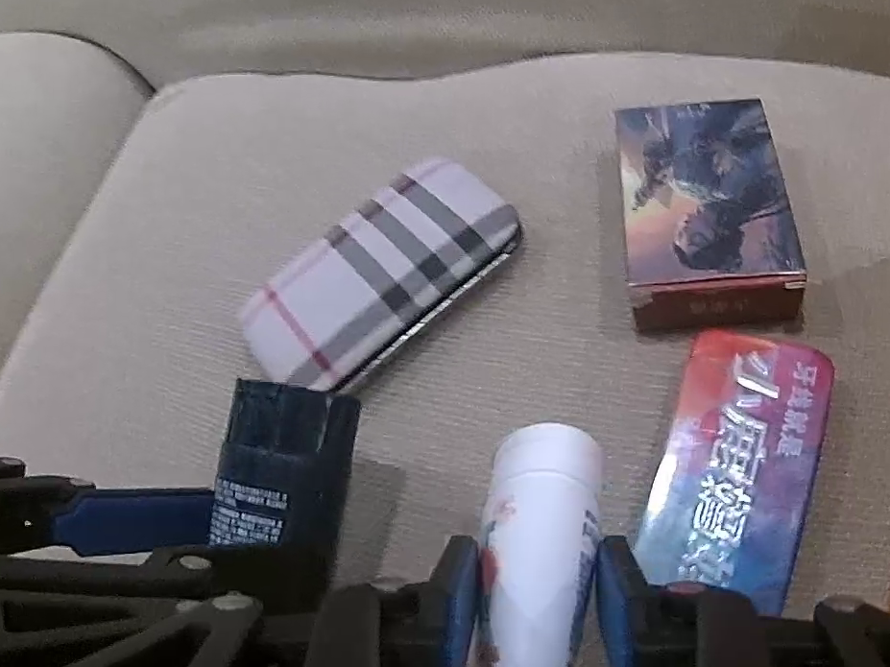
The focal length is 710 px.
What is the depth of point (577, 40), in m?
0.315
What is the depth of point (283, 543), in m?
0.169
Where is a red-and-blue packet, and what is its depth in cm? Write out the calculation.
Position in the image: (725, 514)
Endpoints: (665, 450), (813, 486)
Size in the image = √((813 − 665)² + (486 − 450)²) = 152 px
Actual size ≈ 4.3 cm
Depth = focal length × actual size ÷ size in the image = 710 × 4.3 ÷ 152 = 20.1 cm
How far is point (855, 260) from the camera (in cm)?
22.2
